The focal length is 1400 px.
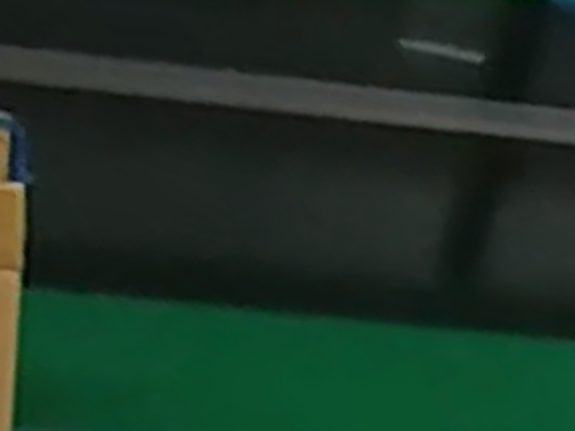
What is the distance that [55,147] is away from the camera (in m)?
1.602

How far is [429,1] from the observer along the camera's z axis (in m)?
1.385

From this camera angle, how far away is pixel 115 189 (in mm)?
1699

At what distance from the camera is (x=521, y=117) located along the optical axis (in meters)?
1.066

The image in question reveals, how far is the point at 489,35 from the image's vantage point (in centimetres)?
145.4

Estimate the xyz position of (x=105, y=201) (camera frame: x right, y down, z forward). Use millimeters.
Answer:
(-222, -17, 1697)

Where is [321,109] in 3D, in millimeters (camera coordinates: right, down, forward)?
(25, -78, 1048)

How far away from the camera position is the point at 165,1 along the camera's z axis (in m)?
1.322

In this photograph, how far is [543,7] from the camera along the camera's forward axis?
1.422 metres

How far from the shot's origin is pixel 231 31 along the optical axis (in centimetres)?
138.9

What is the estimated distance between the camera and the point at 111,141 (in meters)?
1.592
